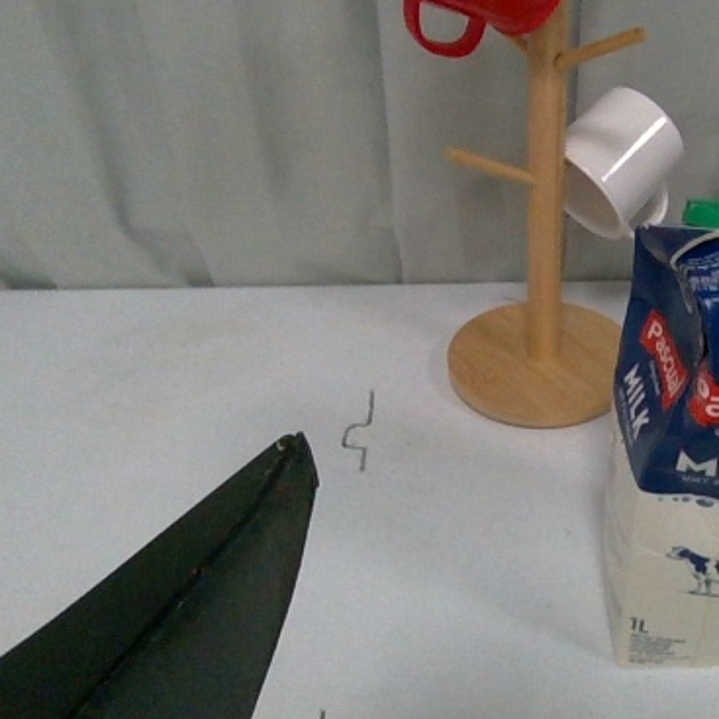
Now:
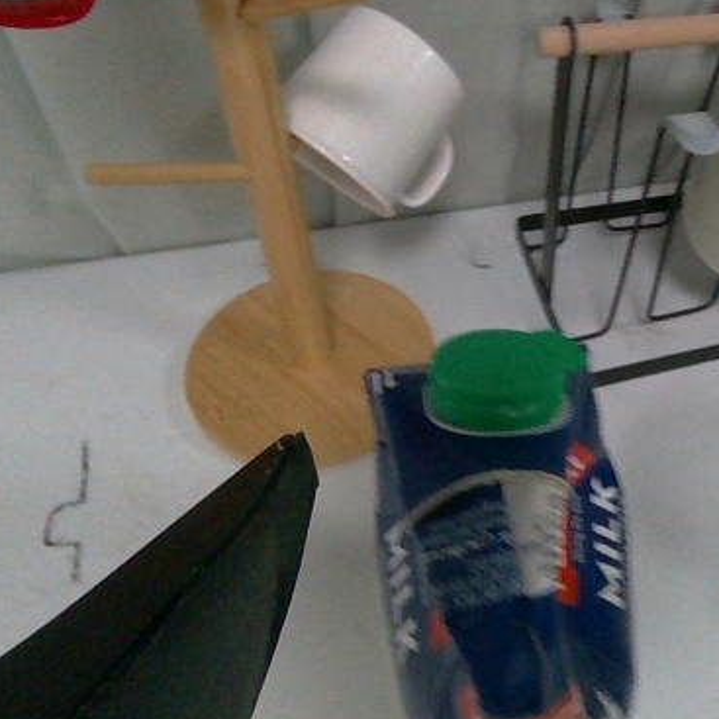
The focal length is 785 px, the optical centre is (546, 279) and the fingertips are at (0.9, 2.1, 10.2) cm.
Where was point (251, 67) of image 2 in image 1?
[553, 101]
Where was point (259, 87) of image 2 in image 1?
[555, 116]
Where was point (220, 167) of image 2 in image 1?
[518, 171]
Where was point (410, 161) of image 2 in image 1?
[641, 197]
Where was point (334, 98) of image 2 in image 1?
[597, 139]
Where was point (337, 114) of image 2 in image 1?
[599, 150]
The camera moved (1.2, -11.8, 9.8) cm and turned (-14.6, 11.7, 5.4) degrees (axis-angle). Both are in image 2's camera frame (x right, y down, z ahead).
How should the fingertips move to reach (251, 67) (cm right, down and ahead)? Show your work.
In image 1: (553, 101)
Lens distortion: small
With the camera's turn undone = (553, 101) rotated by (14.6, -11.7, -5.4) degrees = (353, -127)
Parallax in y = -127 − 67 = -194 px
Pixels from centre = -127 − 279 = -406 px
Depth = (focal length × move down − pixels from centre × move ahead) / parallax = (785 × (-11.8) − (-406) × 9.8) / (-194) = (-9263 − (-3978.8)) / (-194) = -5284.2 / (-194) = 27.2 cm
Right of the camera = (x − centre x) × depth / focal length = (251 − 546) × 27.2 / 785 = -10.2 cm
Down from the camera = (y − centre y) × depth / focal length = (67 − 279) × 27.2 / 785 = -7.3 cm
From the fingertips = (right, down, depth) − fingertips = (-10.2, -7.3, 27.2) − (0.9, 2.1, 10.2) = (-11.1, -9.4, 17.0) cm
Would the fingertips close on that exact spot? no
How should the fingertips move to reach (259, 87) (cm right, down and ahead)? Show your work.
In image 1: (555, 116)
Lens distortion: small
With the camera's turn undone = (555, 116) rotated by (14.6, -11.7, -5.4) degrees = (358, -108)
Parallax in y = -108 − 87 = -195 px
Pixels from centre = -108 − 279 = -387 px
Depth = (focal length × move down − pixels from centre × move ahead) / parallax = (785 × (-11.8) − (-387) × 9.8) / (-195) = (-9263 − (-3792.6)) / (-195) = -5470.4 / (-195) = 28.1 cm
Right of the camera = (x − centre x) × depth / focal length = (259 − 546) × 28.1 / 785 = -10.3 cm
Down from the camera = (y − centre y) × depth / focal length = (87 − 279) × 28.1 / 785 = -6.9 cm
From the fingertips = (right, down, depth) − fingertips = (-10.3, -6.9, 28.1) − (0.9, 2.1, 10.2) = (-11.2, -9.0, 17.9) cm
Would the fingertips close on that exact spot? no
